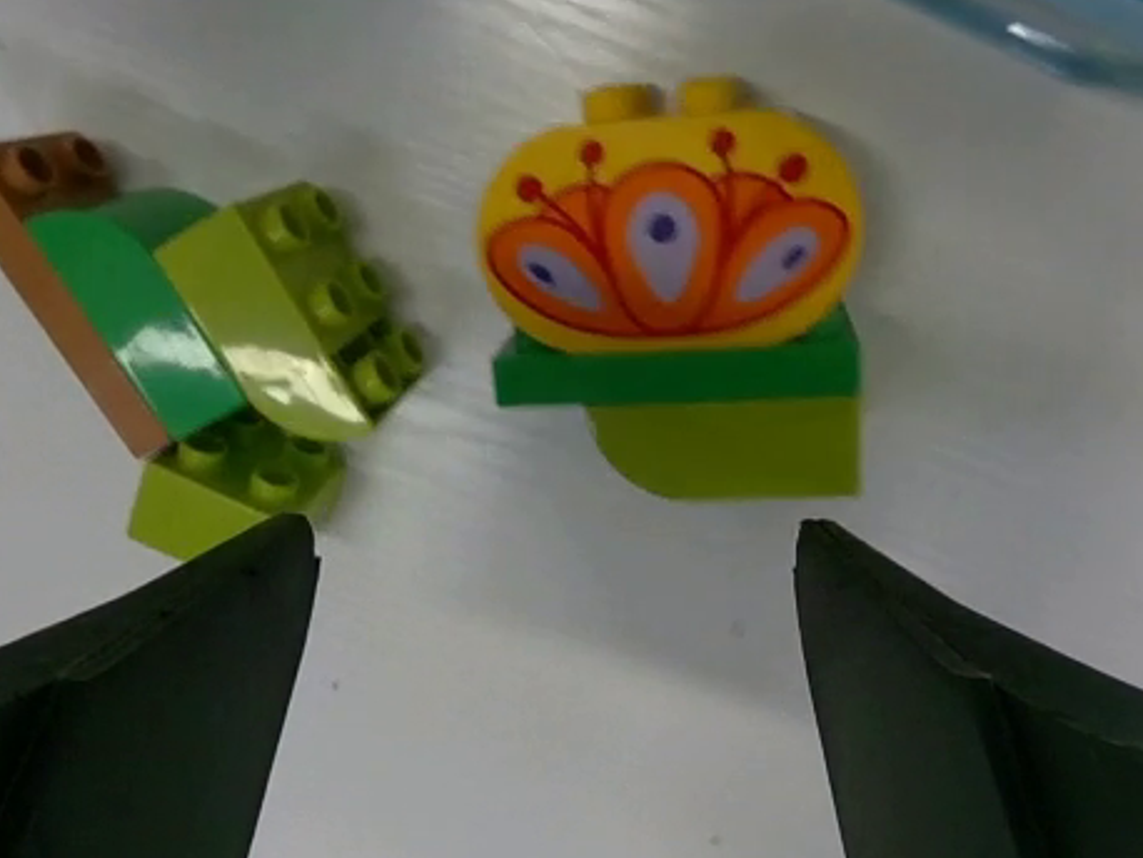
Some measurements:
> Which one's further back, the green brick at 243,472 or the small orange-yellow lego at 642,228? Return JSON.
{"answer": "green brick"}
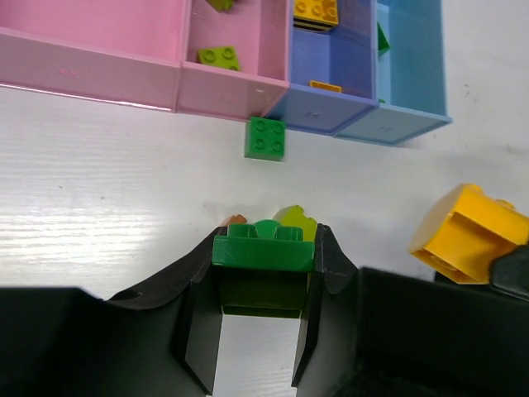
> Which one's further back, the narrow pink bin at 254,26 or the small orange-yellow lego at 469,229? Return JSON.
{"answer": "narrow pink bin"}
